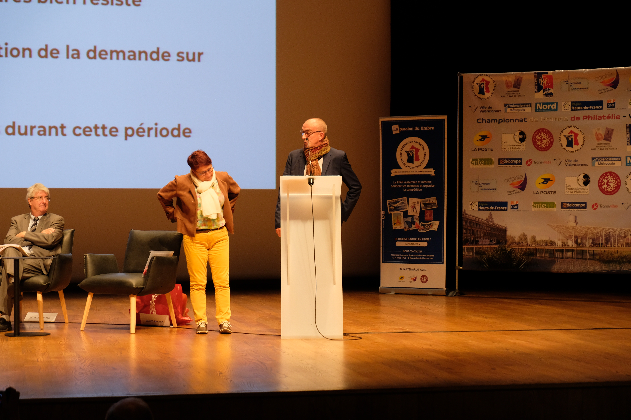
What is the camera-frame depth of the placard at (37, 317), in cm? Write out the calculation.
Opposite edges: (24, 317), (56, 317)
Physical span across the line of sight ≈ 28.4 cm
Span in pixels = 56 - 24 = 32 px
Focal length ≈ 1300 px
Depth = focal length × physical span / span in pixels = 1300 × 28.4 / 32 = 1153.8 cm
